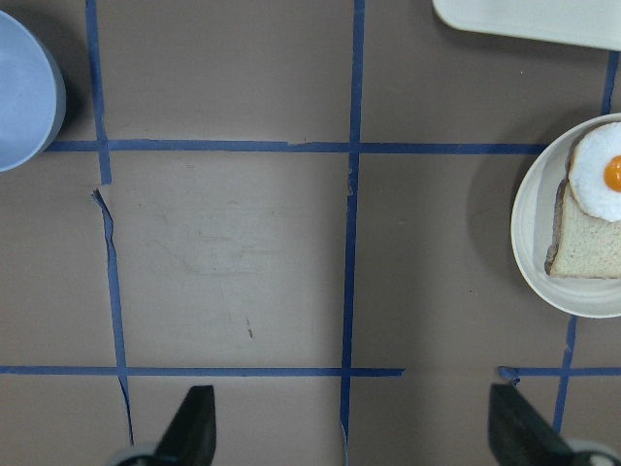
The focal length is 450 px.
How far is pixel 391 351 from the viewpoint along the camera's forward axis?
0.481 m

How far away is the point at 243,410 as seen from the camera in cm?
49.3

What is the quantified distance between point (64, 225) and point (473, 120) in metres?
0.411

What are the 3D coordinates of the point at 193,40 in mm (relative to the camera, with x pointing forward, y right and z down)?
(408, -108, -176)

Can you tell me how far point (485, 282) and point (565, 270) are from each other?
2.97 inches

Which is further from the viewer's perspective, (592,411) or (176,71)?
(592,411)

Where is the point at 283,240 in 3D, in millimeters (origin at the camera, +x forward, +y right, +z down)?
(451, -29, 5)

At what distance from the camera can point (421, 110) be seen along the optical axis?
1.396 ft

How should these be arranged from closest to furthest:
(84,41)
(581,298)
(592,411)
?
(84,41), (581,298), (592,411)

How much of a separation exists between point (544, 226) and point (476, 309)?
107mm

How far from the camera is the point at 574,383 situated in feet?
1.622

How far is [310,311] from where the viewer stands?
469 millimetres

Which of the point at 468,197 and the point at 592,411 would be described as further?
the point at 592,411

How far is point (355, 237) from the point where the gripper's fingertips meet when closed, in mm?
299

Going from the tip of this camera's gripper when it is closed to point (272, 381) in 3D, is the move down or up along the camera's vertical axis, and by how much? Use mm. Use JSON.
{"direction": "down", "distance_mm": 100}

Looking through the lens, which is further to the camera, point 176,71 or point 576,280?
point 576,280

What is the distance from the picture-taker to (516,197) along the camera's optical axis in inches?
16.53

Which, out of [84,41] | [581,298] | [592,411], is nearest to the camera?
[84,41]

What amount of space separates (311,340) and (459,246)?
181 mm

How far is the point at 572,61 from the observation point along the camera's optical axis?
16.47 inches

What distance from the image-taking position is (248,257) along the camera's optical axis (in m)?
0.455

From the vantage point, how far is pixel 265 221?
447 mm

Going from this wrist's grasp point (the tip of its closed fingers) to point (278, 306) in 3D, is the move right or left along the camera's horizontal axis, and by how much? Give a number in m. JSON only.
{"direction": "left", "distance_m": 0.048}

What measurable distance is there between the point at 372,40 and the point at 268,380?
14.08 inches

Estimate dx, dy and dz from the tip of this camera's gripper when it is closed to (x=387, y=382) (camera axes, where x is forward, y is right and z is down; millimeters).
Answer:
(329, 69, 104)

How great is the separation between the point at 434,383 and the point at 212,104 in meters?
0.370

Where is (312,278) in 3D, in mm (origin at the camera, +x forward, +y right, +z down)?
(461, 0, 44)
